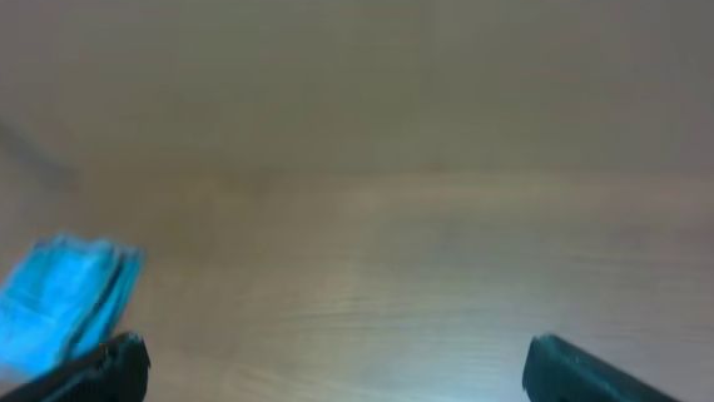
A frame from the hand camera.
[request] Estimate depth: pixel <664, 148>. Report lengths in meters. Leave out the unit.
[reply] 0.612
[request] Determine whether pixel <214, 371> is located at a distance greater than 0.8 m from the camera.
[reply] No.
[request] Let me know the depth of pixel <497, 174>. Report lengths in meters. Leave out the unit.
[reply] 0.691
[request] From the camera's viewpoint, is pixel <187, 242> closer in than pixel <184, 373>?
[reply] No.
[request] What's the straight distance from pixel <214, 371> over to pixel <497, 174>? Report lengths in meters. Leave out the unit.
[reply] 0.536
[request] What is the depth value of pixel <560, 276>? Report lengths in meters. Leave out the unit.
[reply] 0.555
